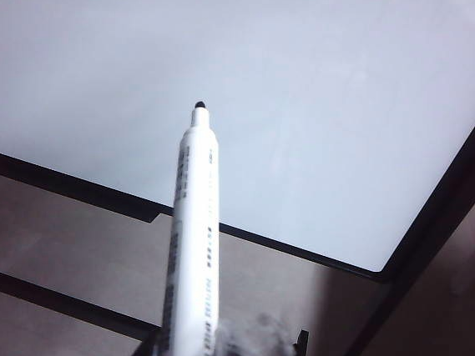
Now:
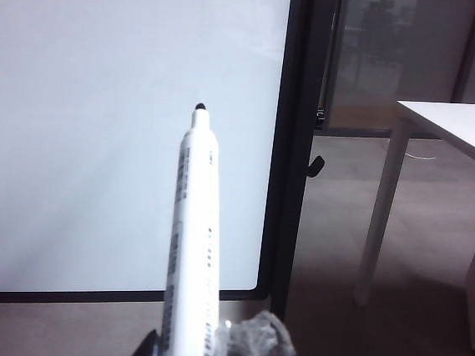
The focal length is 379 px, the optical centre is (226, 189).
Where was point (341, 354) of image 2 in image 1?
[417, 331]
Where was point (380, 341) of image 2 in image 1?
[463, 333]
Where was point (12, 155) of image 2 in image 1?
[206, 103]
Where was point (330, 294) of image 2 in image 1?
[426, 272]
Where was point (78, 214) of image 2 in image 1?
[244, 165]
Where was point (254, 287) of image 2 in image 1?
[379, 270]
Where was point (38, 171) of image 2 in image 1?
[223, 121]
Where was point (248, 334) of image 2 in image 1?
on the gripper
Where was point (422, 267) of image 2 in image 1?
out of view
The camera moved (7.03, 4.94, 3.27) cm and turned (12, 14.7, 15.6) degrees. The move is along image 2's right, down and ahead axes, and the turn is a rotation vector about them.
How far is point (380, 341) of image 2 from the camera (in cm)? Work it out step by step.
Match in image 1: (463, 333)
Lens distortion: small
Without the rotation = (463, 333) rotated by (-12, -14.7, -15.6) degrees = (396, 350)
Parallax in x = 396 - 380 = 16 px
Pixels from centre = 396 - 226 = 170 px
Depth = (focal length × move right - pixels from centre × move ahead) / parallax = (379 × 7.03 - 170 × 3.27) / 16 = (2664.37 - 555.9) / 16 = 2108.47 / 16 = 131.8 cm
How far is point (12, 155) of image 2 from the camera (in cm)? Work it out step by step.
Match in image 1: (206, 103)
Lens distortion: small
Without the rotation = (206, 103) rotated by (-12, -14.7, -15.6) degrees = (95, 203)
Parallax in x = 95 - 12 = 83 px
Pixels from centre = 95 - 226 = -131 px
Depth = (focal length × move right - pixels from centre × move ahead) / parallax = (379 × 7.03 - (-131) × 3.27) / 83 = (2664.37 - (-428.37)) / 83 = 3092.74 / 83 = 37.3 cm
